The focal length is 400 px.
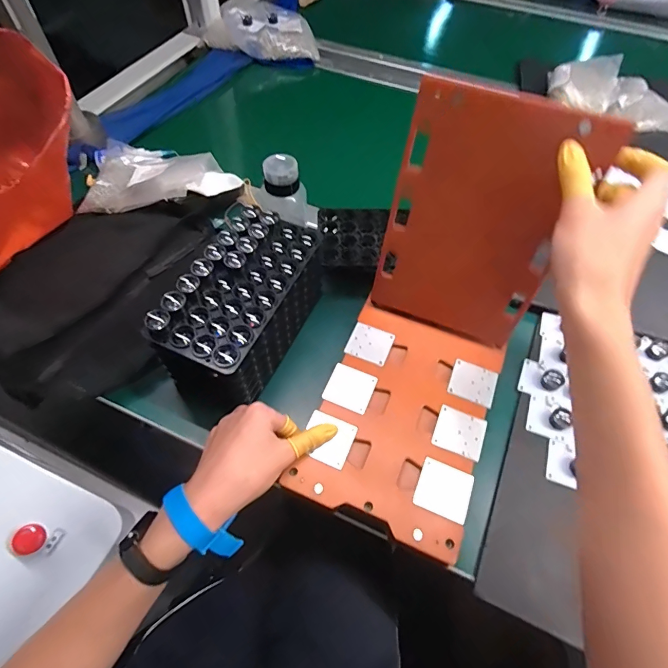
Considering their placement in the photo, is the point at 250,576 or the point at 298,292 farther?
the point at 250,576

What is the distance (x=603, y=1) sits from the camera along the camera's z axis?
1031mm

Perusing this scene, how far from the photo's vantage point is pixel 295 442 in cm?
37.9

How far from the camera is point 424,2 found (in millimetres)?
1138

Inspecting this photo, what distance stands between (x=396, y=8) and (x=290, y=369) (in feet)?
3.882

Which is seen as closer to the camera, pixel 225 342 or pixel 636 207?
pixel 636 207

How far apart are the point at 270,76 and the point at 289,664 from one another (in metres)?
1.015

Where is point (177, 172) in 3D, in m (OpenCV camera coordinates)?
(-0.224, -0.231, 0.577)

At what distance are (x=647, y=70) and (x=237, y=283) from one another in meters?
1.350

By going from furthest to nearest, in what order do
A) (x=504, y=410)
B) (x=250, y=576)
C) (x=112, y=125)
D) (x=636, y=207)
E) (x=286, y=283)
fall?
(x=112, y=125), (x=250, y=576), (x=504, y=410), (x=286, y=283), (x=636, y=207)

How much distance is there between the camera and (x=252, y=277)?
415 mm

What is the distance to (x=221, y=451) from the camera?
358 millimetres

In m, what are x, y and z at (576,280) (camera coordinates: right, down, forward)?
(0.160, -0.035, 0.265)

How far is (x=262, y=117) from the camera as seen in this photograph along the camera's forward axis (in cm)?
93.9

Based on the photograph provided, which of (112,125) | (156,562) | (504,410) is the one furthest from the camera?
(112,125)

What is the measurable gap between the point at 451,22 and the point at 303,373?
1204 mm

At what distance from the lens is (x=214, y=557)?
1.892 feet

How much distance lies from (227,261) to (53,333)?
0.771 feet

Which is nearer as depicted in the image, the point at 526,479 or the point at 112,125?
the point at 526,479

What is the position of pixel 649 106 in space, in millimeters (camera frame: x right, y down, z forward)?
(593, -427, 756)

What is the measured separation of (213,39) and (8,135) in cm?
56.3

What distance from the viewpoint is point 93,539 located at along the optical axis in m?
0.475

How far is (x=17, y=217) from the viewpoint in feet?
1.603
